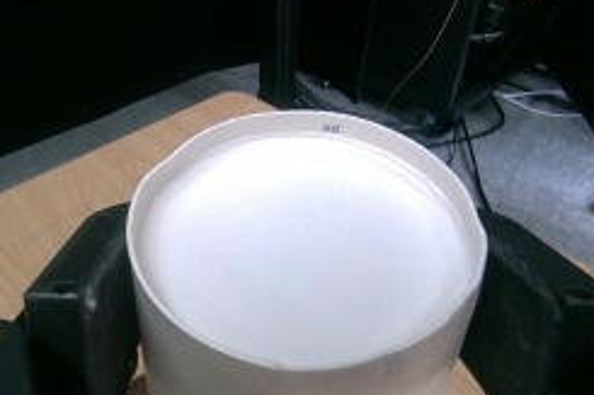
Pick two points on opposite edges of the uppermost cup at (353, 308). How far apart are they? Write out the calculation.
Real size ≈ 4.8 cm
Edge pixels: (139, 308), (473, 308)
Apparent size = 473 - 139 = 334 px
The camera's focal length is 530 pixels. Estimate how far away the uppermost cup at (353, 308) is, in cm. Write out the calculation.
Distance = focal length × real size / apparent size = 530 × 4.8 / 334 = 7.6 cm
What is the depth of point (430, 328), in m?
0.069
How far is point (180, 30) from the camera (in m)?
1.464
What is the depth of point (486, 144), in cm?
161.9
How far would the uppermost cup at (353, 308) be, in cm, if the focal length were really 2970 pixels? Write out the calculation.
Distance = focal length × real size / apparent size = 2970 × 4.8 / 334 = 42.7 cm
